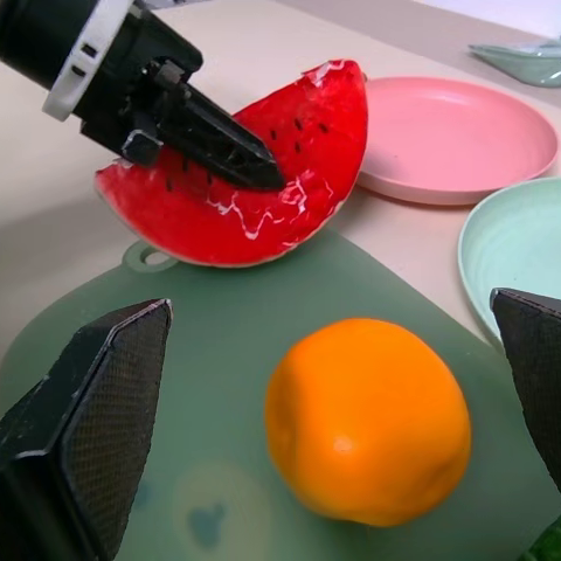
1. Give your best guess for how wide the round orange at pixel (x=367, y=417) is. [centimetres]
6.9 centimetres, roughly.
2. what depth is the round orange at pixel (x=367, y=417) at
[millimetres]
Maybe 146 millimetres.
